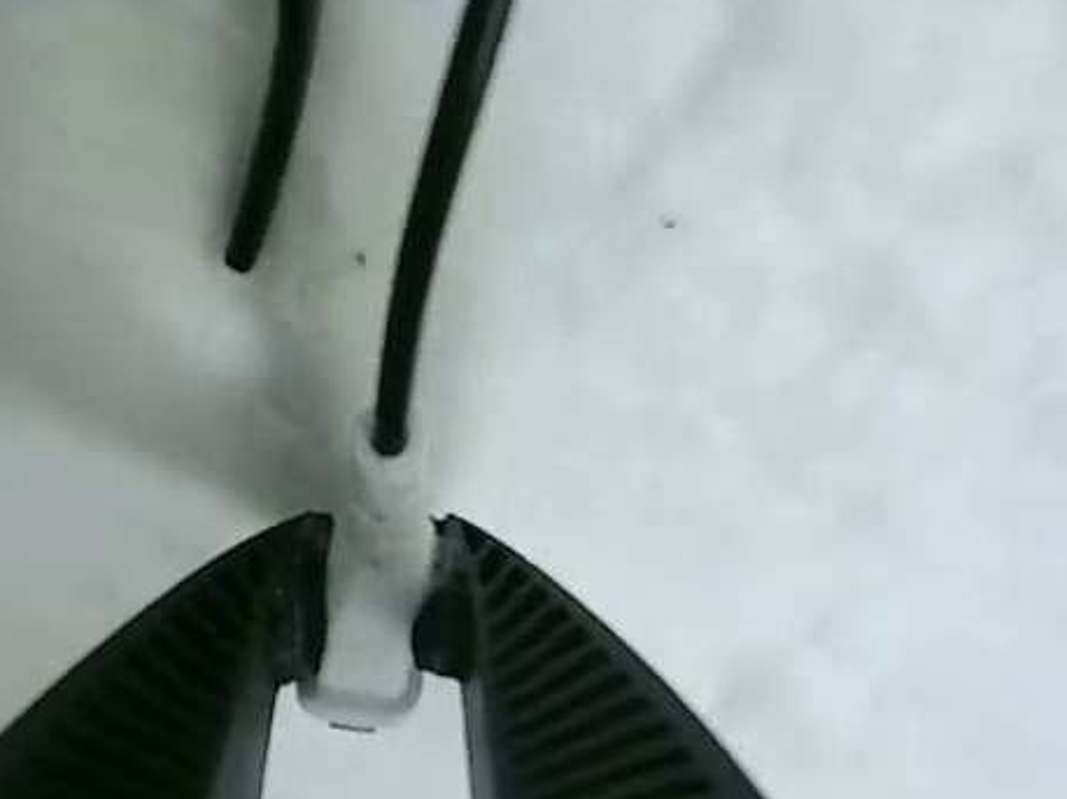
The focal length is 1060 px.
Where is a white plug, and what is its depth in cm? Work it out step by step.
Position in the image: (380, 567)
Endpoints: (327, 566), (428, 587)
Apparent span = sqrt((428 - 327)^2 + (587 - 566)^2) = 103 px
True span: about 1.2 cm
Depth = focal length * true span / apparent span = 1060 * 1.2 / 103 = 12.3 cm
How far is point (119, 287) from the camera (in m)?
0.110
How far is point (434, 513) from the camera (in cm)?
12.6
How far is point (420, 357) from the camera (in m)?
0.114
